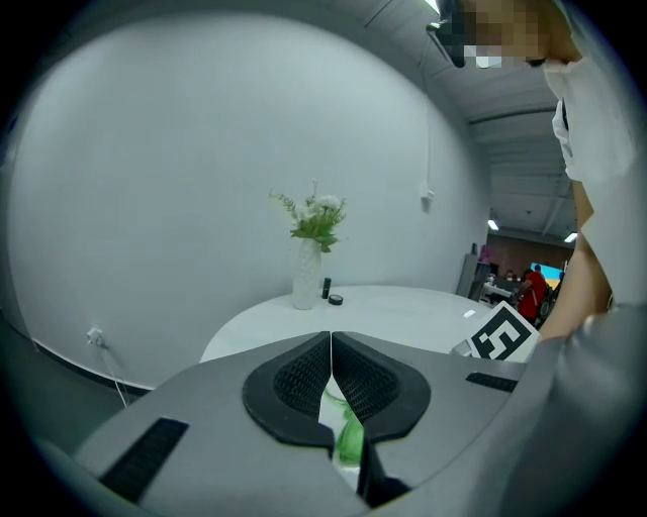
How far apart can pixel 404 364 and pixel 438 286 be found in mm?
1431

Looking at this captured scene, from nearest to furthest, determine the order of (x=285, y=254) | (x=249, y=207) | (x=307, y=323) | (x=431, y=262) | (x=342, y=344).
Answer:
(x=342, y=344)
(x=307, y=323)
(x=249, y=207)
(x=285, y=254)
(x=431, y=262)

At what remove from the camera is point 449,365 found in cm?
5.4

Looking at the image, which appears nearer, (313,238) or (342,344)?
(342,344)

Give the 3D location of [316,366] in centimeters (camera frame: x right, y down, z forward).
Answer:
(-0.7, 6.8, 8.4)

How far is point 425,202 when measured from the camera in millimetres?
853

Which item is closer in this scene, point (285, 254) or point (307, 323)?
point (307, 323)

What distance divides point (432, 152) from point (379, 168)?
22.96 inches

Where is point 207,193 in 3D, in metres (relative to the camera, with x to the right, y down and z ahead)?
(-0.394, -0.212, 0.406)

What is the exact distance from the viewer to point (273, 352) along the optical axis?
0.07 meters

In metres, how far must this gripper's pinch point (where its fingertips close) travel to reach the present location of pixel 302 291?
0.32

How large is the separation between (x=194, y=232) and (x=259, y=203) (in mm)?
242

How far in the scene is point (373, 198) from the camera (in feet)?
2.22

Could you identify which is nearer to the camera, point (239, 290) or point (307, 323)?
point (307, 323)

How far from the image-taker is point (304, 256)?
404 millimetres

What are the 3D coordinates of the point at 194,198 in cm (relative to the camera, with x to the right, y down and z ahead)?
(-43.5, -19.5, 39.0)

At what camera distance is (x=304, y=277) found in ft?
1.33

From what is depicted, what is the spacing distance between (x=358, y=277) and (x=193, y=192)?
0.75m

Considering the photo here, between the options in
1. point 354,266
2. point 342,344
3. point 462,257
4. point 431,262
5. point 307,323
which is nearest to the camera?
point 342,344

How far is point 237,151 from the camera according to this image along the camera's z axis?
414mm

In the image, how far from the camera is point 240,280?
1.654ft

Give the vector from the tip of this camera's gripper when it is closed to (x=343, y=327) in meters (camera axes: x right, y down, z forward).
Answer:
(0.033, 0.131, 0.268)

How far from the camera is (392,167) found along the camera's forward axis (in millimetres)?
690

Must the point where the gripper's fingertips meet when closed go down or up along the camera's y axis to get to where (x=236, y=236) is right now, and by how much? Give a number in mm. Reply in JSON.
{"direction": "up", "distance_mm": 124}

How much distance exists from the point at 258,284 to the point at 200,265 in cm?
21.6

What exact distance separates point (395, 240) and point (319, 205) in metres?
0.57

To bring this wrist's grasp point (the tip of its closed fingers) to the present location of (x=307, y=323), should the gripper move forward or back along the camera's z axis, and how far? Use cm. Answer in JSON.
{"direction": "forward", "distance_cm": 26.1}
